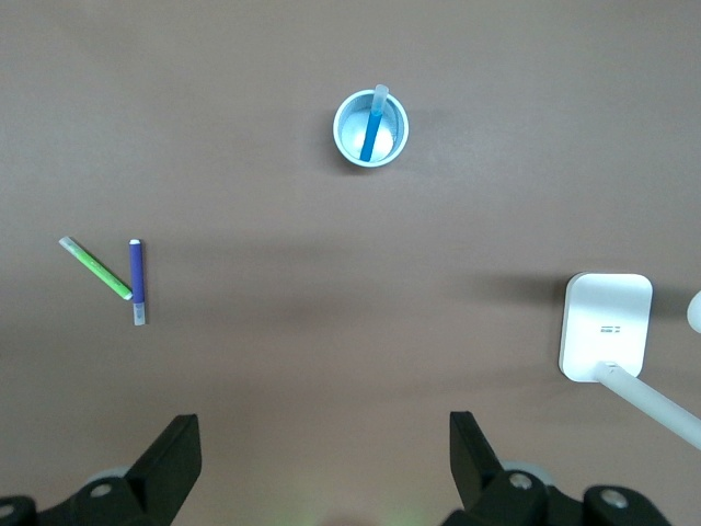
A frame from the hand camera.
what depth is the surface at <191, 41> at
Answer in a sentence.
The camera is separated from the surface at <191, 41> by 23 inches.

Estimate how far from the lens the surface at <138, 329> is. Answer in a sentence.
Seen from the camera, the surface at <138, 329> lies at a depth of 26 inches.

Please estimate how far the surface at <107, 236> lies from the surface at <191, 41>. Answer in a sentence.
As the crow flies, the surface at <107, 236> to the surface at <191, 41> is 12 inches.

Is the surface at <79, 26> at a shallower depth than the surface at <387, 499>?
yes

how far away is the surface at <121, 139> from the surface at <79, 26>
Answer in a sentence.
Measured point to point, the surface at <79, 26> and the surface at <121, 139> are 6 inches apart.

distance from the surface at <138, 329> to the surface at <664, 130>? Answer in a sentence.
Going straight from the surface at <138, 329> to the surface at <664, 130> covers 33 inches.

